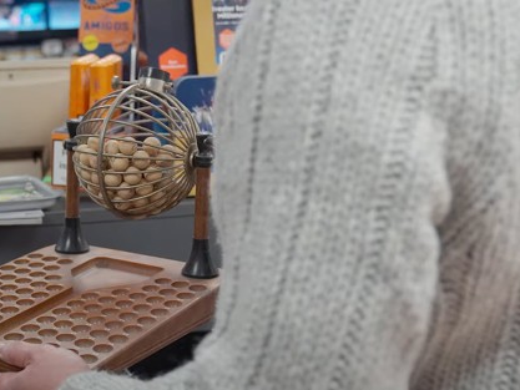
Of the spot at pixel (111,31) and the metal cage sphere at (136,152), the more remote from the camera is the spot at pixel (111,31).
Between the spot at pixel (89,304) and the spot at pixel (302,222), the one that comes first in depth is the spot at pixel (302,222).
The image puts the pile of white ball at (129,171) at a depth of 5.5 ft.
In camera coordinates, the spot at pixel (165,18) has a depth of 8.3 ft.
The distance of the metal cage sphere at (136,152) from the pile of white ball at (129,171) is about 0.1 ft.
